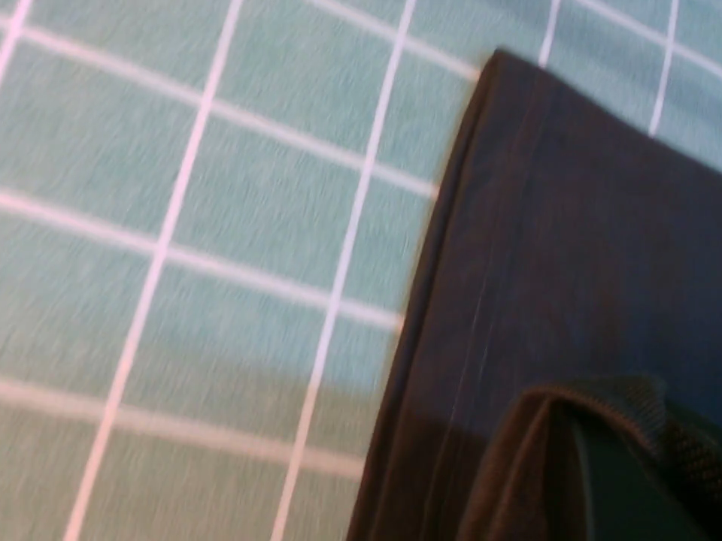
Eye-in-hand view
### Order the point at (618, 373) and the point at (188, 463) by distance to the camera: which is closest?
the point at (188, 463)

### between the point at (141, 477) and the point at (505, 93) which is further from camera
the point at (505, 93)

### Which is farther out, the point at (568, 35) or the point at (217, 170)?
the point at (568, 35)

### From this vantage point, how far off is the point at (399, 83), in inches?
7.9 in

